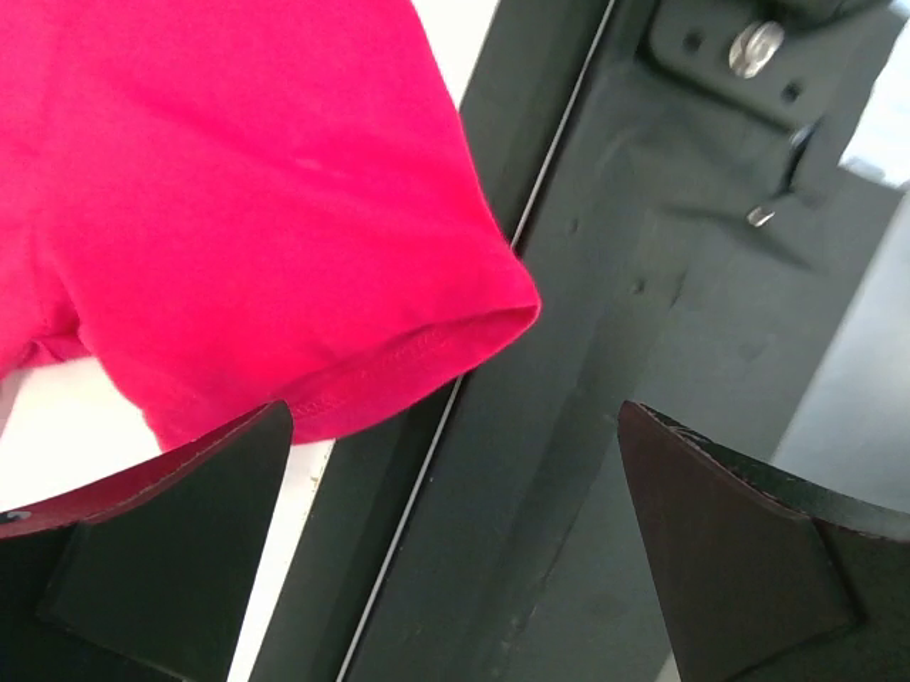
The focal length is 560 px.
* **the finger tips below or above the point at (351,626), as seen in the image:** Above.
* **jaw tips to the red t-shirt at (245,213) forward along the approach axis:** 0.063 m.
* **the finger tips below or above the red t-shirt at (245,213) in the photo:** Below.
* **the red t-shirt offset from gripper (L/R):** 0.066 m left.
